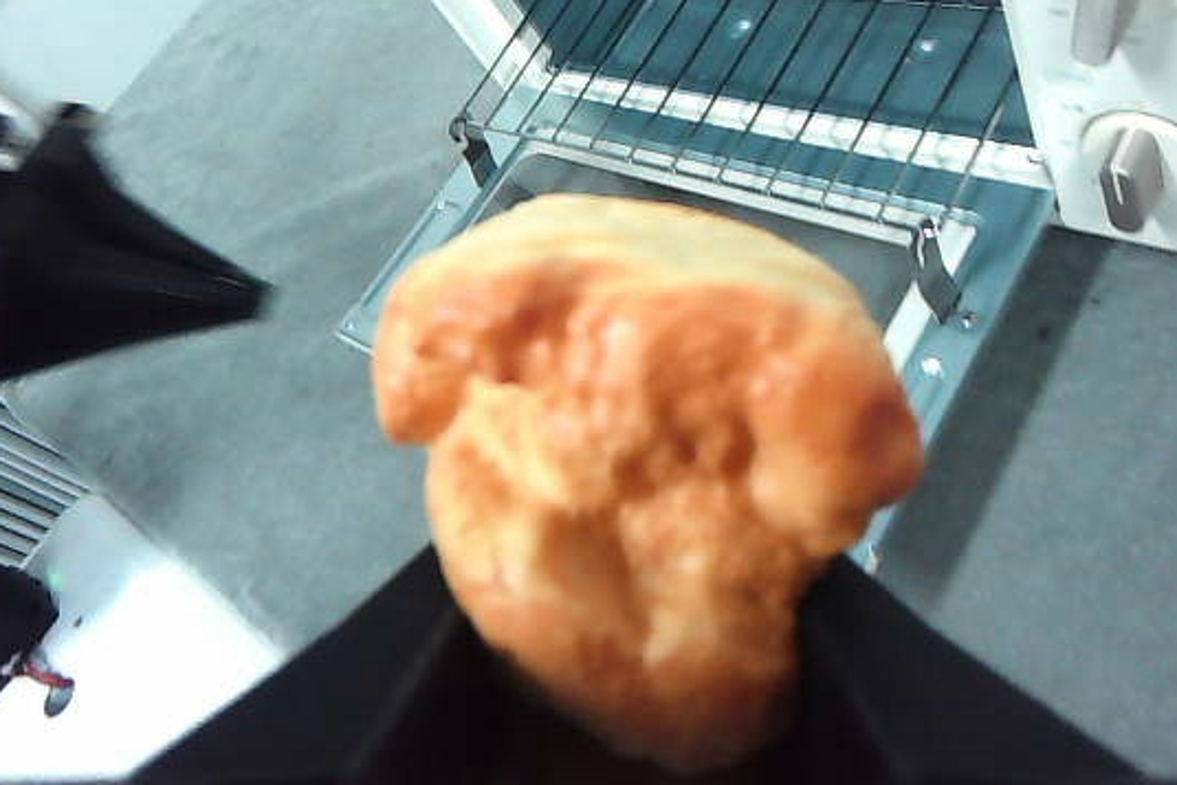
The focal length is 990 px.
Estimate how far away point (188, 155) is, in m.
0.74
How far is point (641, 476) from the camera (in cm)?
7.9
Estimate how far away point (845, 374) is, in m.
0.08
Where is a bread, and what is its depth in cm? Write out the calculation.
Pixel: (654, 396)
Opposite edges: (383, 321), (823, 561)
Span in pixels = √((823 - 383)² + (561 - 321)²) = 501 px
Physical span ≈ 4.3 cm
Distance from the camera = focal length × physical span / span in pixels = 990 × 4.3 / 501 = 8.5 cm
